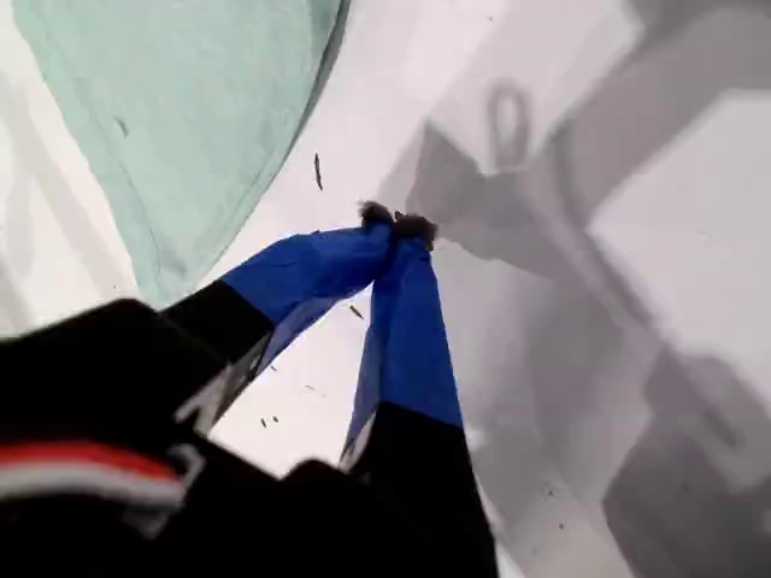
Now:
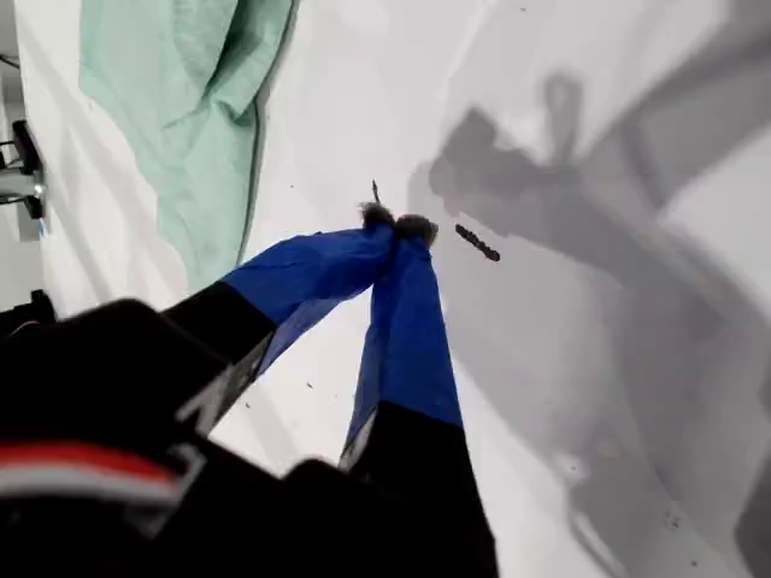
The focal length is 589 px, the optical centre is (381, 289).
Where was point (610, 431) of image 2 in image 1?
[508, 409]
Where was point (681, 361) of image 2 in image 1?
[580, 357]
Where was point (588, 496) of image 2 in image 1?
[480, 463]
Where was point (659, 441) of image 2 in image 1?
[550, 421]
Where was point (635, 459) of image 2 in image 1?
[527, 435]
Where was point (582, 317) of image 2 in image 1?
[499, 307]
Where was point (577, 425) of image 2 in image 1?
[480, 401]
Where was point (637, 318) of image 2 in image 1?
[549, 314]
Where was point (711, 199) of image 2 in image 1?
[630, 221]
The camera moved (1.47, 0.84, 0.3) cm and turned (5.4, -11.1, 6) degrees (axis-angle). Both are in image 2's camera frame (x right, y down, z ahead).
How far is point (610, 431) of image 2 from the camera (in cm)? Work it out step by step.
In image 1: (508, 409)
Lens distortion: small
With the camera's turn undone = (508, 409) rotated by (-5.4, 11.1, -6) degrees = (655, 457)
Parallax in x = 655 − 610 = 45 px
Pixels from centre = 655 − 381 = 274 px
Depth = (focal length × move right − pixels from centre × move ahead) / parallax = (589 × 1.47 − 274 × 0.3) / 45 = (865.83 − 82.2) / 45 = 783.63 / 45 = 17.4 cm
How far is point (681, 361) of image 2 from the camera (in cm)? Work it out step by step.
In image 1: (580, 357)
Lens distortion: small
With the camera's turn undone = (580, 357) rotated by (-5.4, 11.1, -6) degrees = (732, 393)
Parallax in x = 732 − 681 = 51 px
Pixels from centre = 732 − 381 = 351 px
Depth = (focal length × move right − pixels from centre × move ahead) / parallax = (589 × 1.47 − 351 × 0.3) / 51 = (865.83 − 105.3) / 51 = 760.53 / 51 = 14.9 cm
